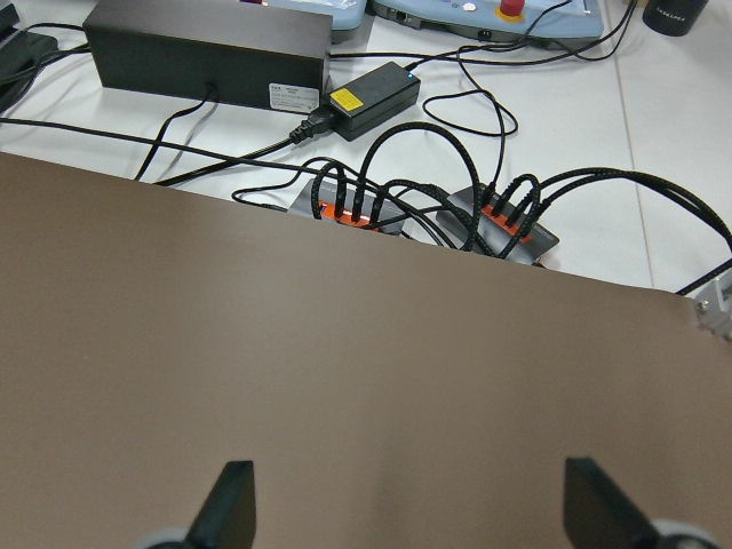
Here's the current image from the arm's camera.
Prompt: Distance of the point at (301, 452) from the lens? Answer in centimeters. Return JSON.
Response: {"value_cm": 27.9}

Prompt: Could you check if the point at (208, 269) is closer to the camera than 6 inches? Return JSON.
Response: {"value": false}

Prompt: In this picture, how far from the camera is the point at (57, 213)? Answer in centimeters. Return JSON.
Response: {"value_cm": 35.1}

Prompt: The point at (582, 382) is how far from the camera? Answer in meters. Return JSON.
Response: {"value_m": 0.327}

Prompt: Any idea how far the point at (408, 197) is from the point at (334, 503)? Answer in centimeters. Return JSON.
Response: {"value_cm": 29.4}

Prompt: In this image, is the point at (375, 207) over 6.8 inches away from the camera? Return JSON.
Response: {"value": true}

